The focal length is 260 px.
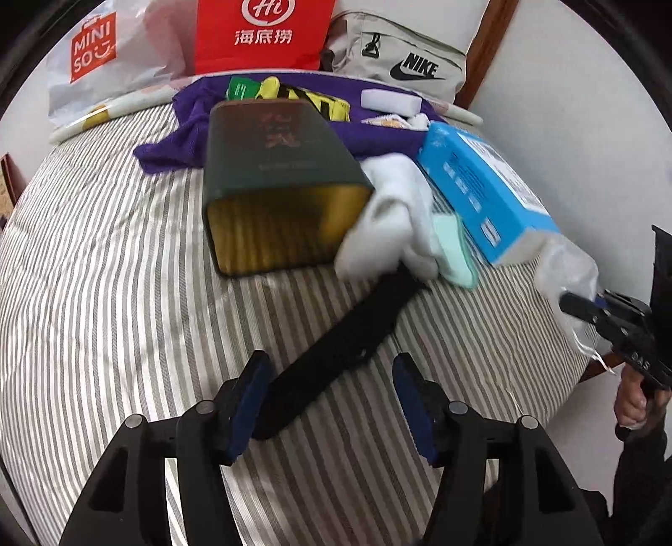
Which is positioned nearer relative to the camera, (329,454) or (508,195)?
(329,454)

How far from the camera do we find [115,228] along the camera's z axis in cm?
13.7

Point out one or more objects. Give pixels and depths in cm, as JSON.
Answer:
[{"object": "dark green tin", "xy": [277, 168], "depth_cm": 10.1}]

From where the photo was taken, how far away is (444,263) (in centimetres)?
17.2

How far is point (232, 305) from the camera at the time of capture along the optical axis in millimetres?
132

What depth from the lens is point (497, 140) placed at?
0.536 metres

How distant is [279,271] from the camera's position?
0.148 meters

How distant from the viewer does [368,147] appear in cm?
22.0

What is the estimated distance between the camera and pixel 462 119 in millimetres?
451

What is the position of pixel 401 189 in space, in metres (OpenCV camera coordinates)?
(0.033, -0.049, 0.114)

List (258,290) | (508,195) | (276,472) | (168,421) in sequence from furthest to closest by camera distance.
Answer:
(508,195) → (258,290) → (276,472) → (168,421)

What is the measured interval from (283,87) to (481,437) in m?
0.320

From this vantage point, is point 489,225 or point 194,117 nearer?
point 194,117

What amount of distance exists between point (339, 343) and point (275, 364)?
0.112ft

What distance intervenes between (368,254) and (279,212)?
0.046 metres

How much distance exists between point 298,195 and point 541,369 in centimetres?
23.0

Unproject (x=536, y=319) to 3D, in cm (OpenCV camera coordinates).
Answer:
(19.5, 2.7, 18.8)

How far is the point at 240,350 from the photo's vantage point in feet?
0.402
